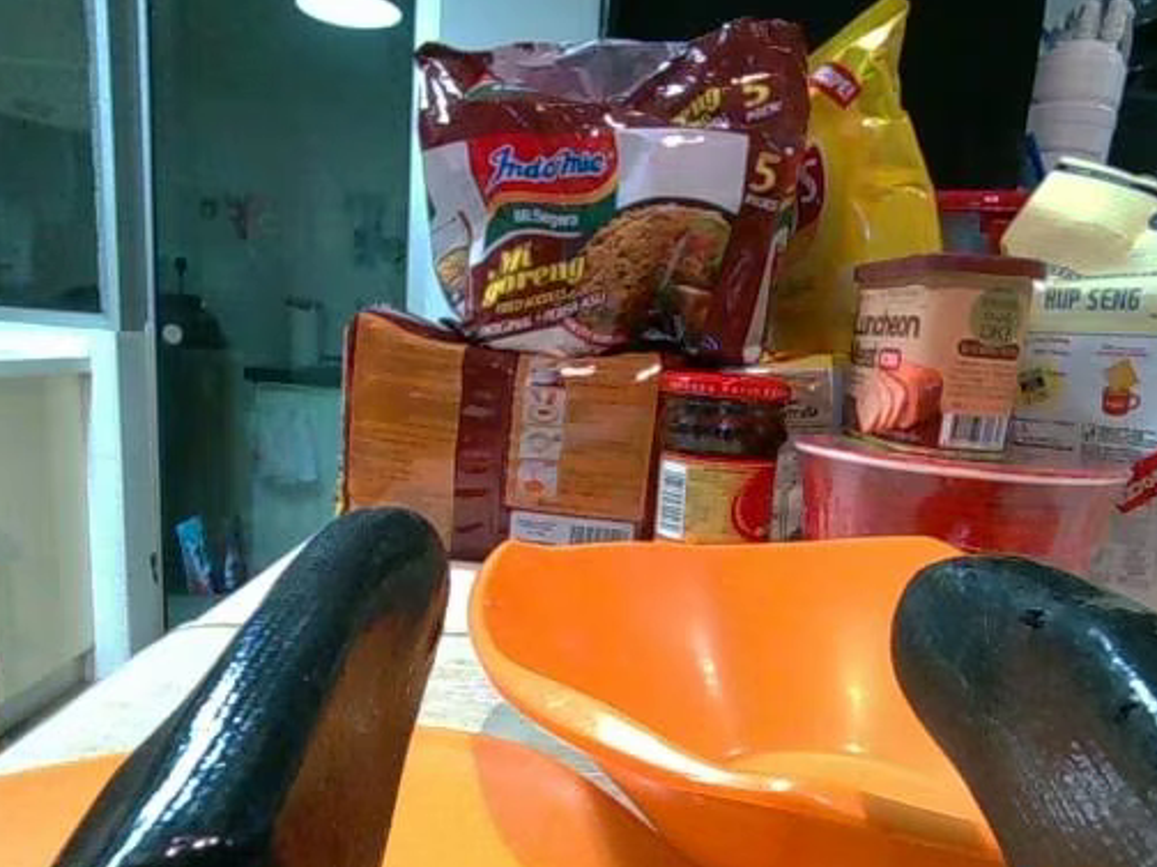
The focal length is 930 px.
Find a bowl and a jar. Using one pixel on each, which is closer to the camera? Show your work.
Bowl: pixel (866, 488), depth: about 35.3 cm
Jar: pixel (721, 417), depth: about 42.5 cm
Depths: 35.3 < 42.5
Answer: bowl
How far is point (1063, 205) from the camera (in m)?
0.469
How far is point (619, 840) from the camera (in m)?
0.198
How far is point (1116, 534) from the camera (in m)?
0.440
